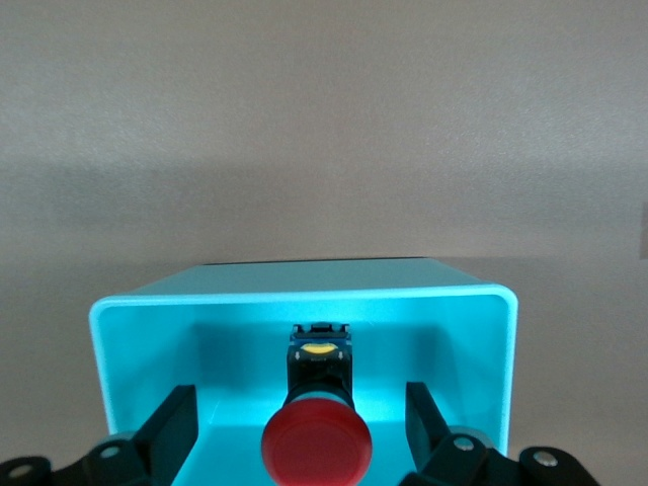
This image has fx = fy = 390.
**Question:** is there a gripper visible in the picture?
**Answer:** yes, two black gripper fingers show at the bottom edge.

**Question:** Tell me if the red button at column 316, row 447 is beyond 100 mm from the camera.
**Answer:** yes

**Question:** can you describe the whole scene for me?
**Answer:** an open turquoise bin-like container sits against a plain greyish-beige surface. in the middle of it is a black part with a round red end and a small yellow spot. two black gripper fingers reach in from the bottom corners.

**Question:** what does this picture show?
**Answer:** a bright turquoise container with a black part topped by a round red piece in it, seen between two black gripper fingers.

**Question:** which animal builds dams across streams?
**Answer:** the beaver

